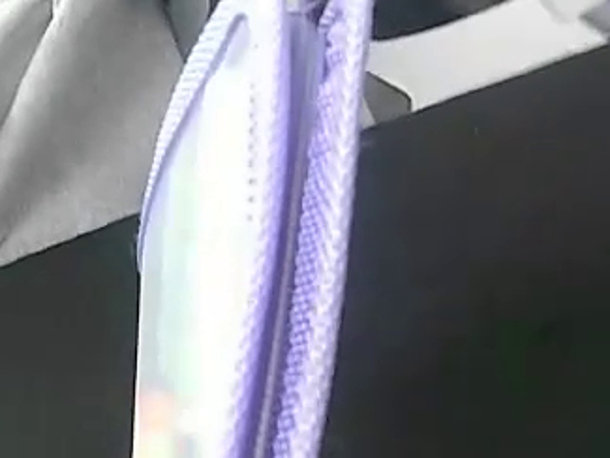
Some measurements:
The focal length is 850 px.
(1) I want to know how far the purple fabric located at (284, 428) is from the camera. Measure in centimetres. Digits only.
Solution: 11.2
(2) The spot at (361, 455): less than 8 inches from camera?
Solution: No
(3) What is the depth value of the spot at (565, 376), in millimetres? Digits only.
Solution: 413
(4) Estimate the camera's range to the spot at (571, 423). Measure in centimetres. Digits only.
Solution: 38.8
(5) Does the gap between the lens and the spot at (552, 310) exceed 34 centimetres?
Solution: Yes
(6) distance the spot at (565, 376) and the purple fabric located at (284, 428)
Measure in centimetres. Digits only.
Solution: 33.1
